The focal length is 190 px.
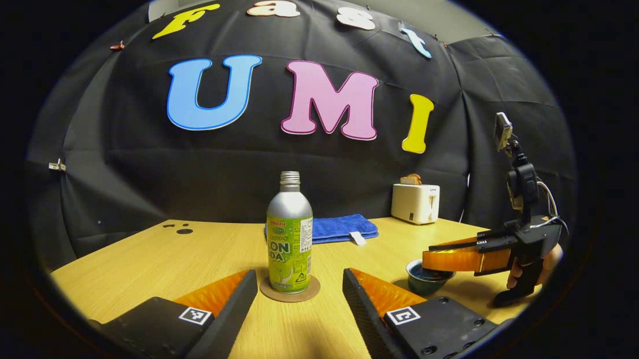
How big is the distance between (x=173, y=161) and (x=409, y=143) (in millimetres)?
935

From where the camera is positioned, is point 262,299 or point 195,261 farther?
point 195,261

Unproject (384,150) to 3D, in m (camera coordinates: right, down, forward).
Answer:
(0.262, -0.136, 0.718)

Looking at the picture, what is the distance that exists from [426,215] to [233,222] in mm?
726

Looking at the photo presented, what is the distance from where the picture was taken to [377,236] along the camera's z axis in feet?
1.641

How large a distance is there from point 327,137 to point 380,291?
1.924 feet

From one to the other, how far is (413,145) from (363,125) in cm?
29.4

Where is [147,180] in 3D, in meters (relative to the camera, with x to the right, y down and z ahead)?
(-0.598, -0.006, 0.445)

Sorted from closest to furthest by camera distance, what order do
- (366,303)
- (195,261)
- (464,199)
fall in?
1. (366,303)
2. (195,261)
3. (464,199)

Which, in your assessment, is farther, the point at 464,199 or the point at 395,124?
the point at 464,199

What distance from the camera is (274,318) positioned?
0.500 ft

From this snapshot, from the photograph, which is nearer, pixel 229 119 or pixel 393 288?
pixel 393 288

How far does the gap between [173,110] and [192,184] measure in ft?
0.988

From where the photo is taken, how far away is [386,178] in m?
0.744

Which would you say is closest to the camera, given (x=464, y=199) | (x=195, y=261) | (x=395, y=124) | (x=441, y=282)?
(x=441, y=282)

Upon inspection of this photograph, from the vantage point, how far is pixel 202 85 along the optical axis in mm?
458

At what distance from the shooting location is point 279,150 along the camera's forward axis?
582mm

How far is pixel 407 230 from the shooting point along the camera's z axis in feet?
1.846

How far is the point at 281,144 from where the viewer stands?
1.908ft

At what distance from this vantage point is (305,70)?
560mm

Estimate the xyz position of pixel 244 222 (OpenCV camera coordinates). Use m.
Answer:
(-0.251, 0.165, 0.579)

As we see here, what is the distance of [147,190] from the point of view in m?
0.449

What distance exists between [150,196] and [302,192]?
0.569 m
